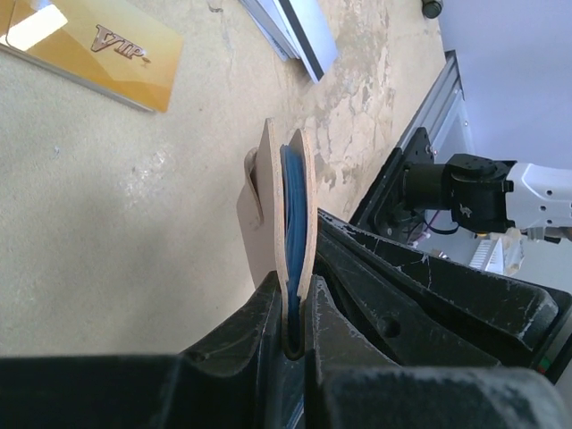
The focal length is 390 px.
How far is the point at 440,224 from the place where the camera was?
625 mm

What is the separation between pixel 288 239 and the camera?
124 mm

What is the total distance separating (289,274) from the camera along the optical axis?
0.12 metres

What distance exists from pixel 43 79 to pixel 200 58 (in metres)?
0.11

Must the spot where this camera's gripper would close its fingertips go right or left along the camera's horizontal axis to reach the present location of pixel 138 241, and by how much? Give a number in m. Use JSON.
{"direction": "left", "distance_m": 0.101}

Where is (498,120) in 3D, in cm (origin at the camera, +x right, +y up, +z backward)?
(40.3, 17.9, -69.4)

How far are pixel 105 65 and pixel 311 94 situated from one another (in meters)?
0.20

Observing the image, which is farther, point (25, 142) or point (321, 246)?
point (25, 142)

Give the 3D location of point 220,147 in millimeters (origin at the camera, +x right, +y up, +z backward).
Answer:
(-50, 52, -304)

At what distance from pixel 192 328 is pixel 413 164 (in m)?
0.37

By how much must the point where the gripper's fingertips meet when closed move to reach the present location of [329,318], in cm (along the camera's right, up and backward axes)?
(0.6, 0.0, 5.4)

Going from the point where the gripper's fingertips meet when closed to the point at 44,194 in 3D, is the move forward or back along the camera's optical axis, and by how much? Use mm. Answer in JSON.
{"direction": "forward", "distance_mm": 70}

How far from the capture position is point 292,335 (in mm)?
115

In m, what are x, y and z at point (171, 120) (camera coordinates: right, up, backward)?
(-0.078, 0.065, -0.271)

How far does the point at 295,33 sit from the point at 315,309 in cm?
29.8

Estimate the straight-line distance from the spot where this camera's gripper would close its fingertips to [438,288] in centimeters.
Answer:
5.7

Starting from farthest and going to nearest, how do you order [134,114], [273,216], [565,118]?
[565,118] → [134,114] → [273,216]

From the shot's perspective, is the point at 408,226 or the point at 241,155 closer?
the point at 241,155

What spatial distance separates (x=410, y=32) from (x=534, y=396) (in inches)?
23.63

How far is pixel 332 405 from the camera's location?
3.2cm

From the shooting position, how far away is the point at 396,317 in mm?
149

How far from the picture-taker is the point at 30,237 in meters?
0.21

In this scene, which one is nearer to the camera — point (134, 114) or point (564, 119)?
point (134, 114)

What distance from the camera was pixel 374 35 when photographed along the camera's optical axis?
1.524 feet

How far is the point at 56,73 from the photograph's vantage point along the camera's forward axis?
21.8cm

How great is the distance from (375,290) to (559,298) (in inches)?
2.65

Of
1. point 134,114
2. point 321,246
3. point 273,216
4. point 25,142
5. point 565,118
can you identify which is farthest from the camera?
point 565,118
